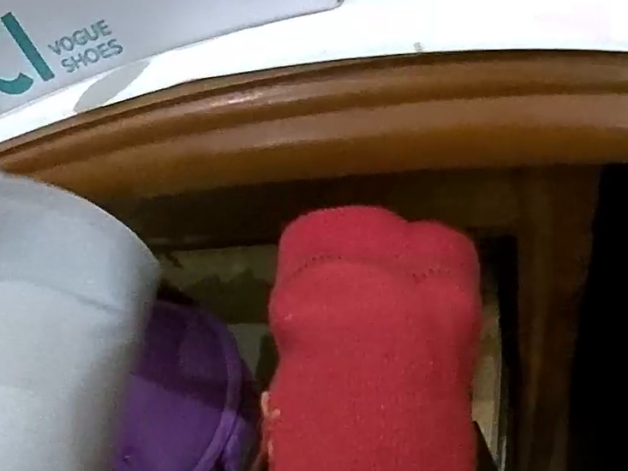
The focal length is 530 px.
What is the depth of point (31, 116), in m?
0.17
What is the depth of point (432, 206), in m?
0.19
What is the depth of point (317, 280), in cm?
11.2
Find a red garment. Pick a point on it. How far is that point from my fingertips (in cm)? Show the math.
Where the fingertips would meet: at (370, 437), depth ≈ 12.9 cm
Red garment: at (367, 387), depth ≈ 9.5 cm
Forward = object depth − fingertip depth = 9.5 − 12.9 = -3.4 cm
Right of the fingertips ≈ -0.1 cm
Down from the fingertips ≈ -1.9 cm
Total distance = √(forward² + right² + down²) = √((-3.4)² + (-0.1)² + (-1.9)²) = 3.9 cm
